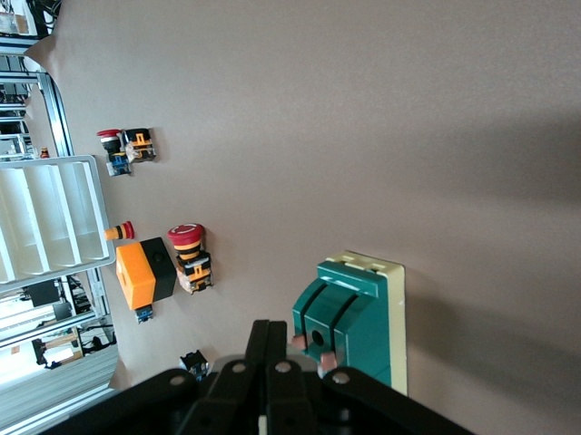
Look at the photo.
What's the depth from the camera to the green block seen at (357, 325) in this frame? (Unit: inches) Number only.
6.7

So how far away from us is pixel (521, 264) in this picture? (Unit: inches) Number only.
5.6

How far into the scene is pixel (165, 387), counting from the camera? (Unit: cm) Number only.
10.5

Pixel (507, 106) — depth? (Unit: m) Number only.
0.133

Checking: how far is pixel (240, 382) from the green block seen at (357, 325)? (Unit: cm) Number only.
7.7

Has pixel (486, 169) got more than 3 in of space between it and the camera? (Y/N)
Y

